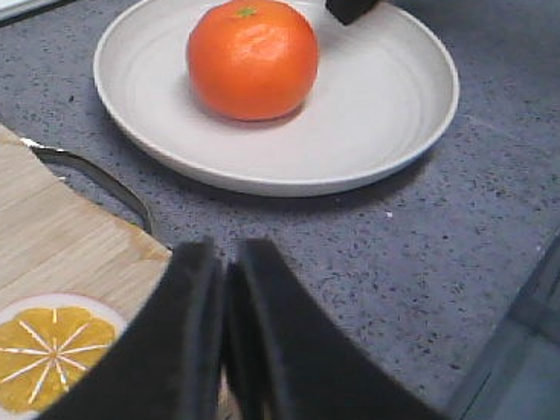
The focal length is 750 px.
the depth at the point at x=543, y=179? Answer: Looks like 405mm.
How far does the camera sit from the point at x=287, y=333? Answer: Estimated at 92mm.
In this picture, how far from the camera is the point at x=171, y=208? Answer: 351mm or so.
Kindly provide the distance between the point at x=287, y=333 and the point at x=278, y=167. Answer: About 291mm.
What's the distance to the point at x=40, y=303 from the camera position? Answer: I'd estimate 275mm.
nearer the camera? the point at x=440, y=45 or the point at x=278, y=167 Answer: The nearer one is the point at x=278, y=167.
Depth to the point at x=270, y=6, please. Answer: About 393mm from the camera.
